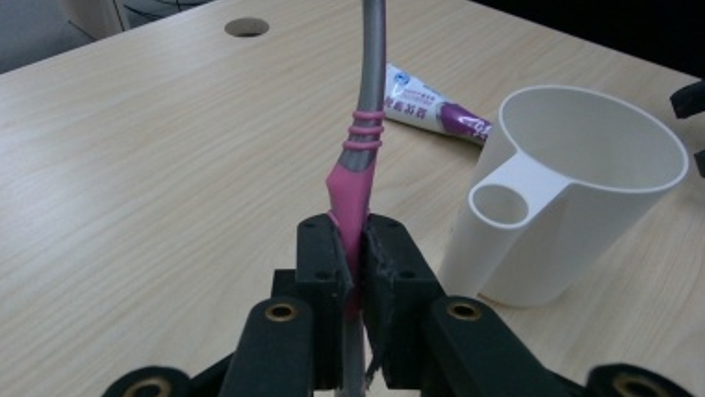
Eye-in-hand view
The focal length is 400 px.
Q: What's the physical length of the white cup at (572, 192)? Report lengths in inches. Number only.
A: 4.5
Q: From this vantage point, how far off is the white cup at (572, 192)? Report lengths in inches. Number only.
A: 6.1
